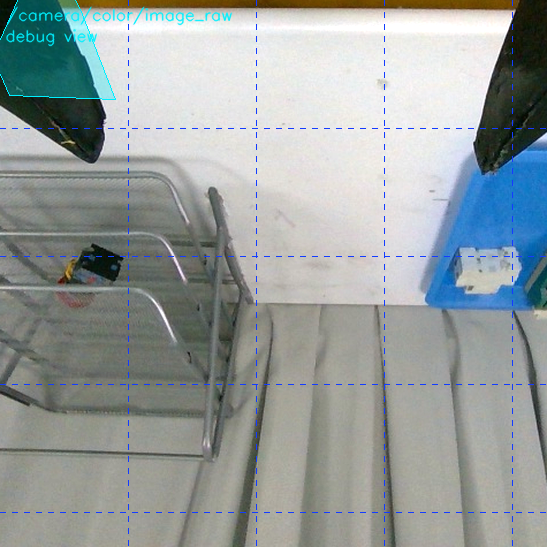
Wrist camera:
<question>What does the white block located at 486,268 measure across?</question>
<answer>My estimate is 8.5 centimeters.</answer>
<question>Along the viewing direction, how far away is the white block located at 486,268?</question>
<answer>Somewhere near 59.2 centimeters.</answer>
